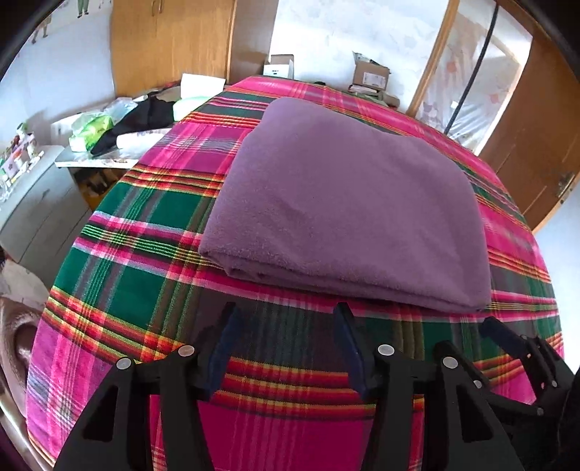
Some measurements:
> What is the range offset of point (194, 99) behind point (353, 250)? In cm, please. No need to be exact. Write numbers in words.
thirty-seven centimetres
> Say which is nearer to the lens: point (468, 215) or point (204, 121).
point (468, 215)
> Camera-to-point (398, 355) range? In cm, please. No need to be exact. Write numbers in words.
seven centimetres
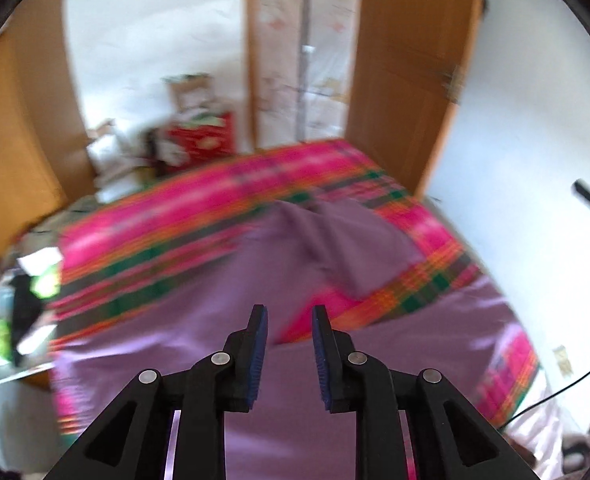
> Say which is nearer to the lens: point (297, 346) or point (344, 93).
point (297, 346)
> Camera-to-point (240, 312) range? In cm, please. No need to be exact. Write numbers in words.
twenty-nine centimetres
